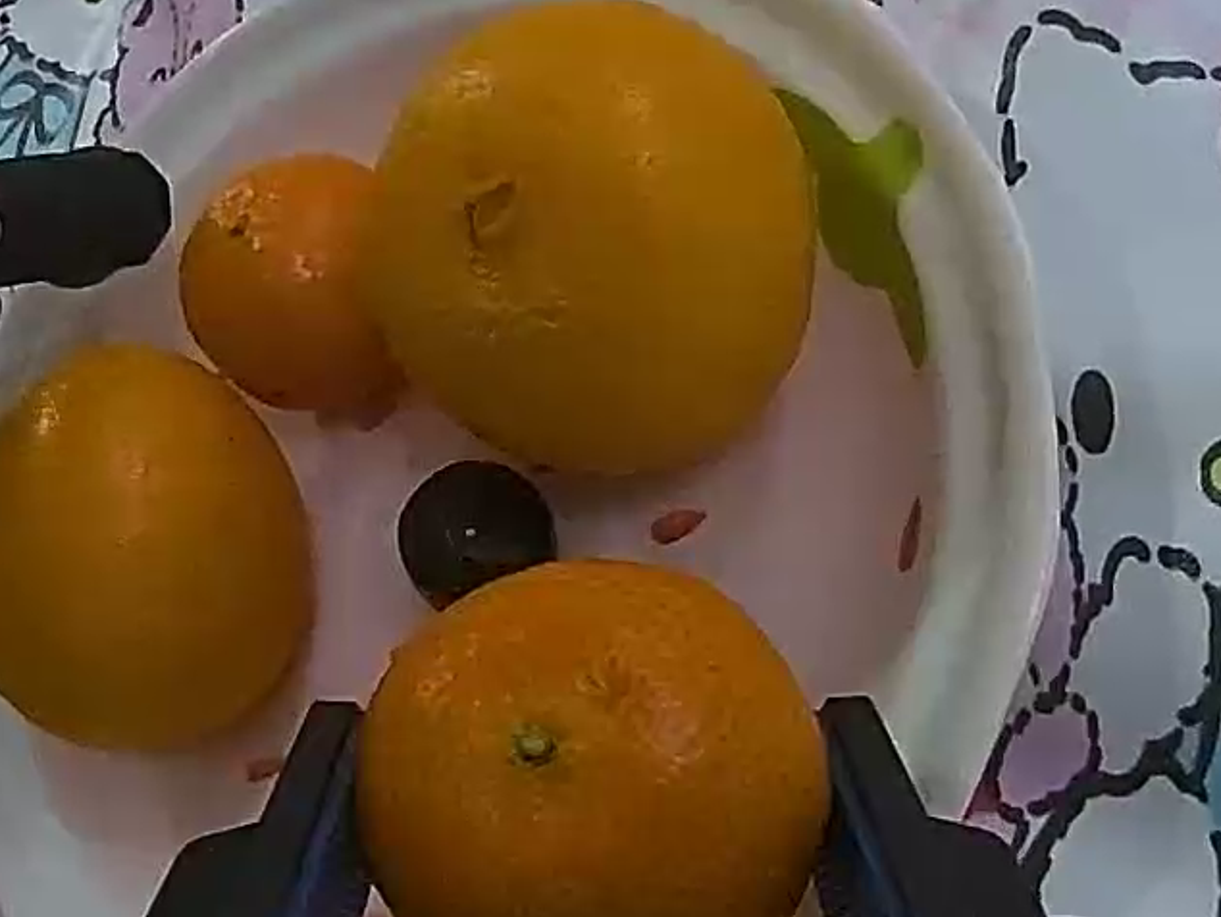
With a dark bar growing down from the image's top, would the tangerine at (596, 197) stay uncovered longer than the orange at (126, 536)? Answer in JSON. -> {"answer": "no"}
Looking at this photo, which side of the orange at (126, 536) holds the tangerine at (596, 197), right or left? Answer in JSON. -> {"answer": "right"}
